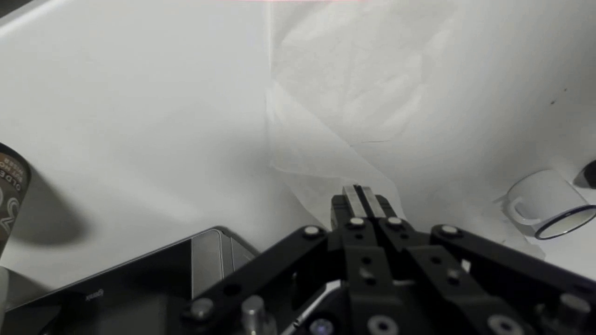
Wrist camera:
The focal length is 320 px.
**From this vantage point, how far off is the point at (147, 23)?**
9 inches.

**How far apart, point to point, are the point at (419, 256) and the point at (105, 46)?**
10 inches.

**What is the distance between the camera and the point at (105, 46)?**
9 inches.

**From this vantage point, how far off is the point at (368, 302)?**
3 inches.

